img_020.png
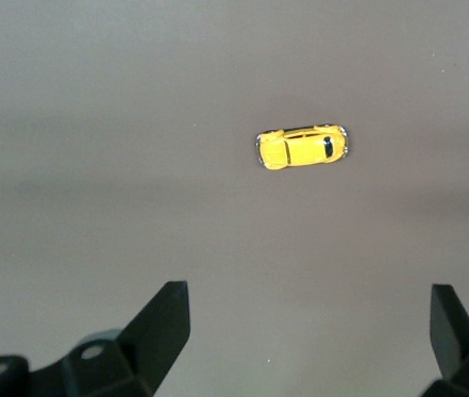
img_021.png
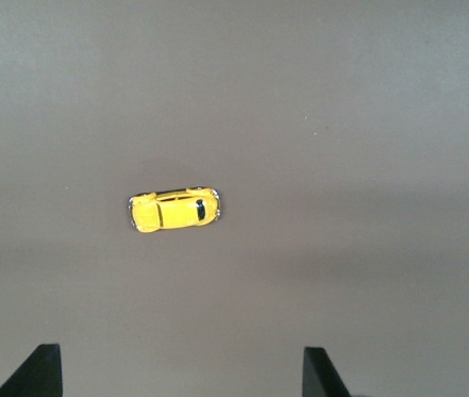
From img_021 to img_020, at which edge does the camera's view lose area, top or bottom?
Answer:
Top.
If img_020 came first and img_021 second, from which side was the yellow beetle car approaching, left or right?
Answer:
Right.
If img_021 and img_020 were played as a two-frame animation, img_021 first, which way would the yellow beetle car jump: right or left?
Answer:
Right.
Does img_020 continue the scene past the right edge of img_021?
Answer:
No.
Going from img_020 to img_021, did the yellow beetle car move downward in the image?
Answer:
Yes.
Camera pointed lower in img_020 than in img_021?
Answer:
Yes.
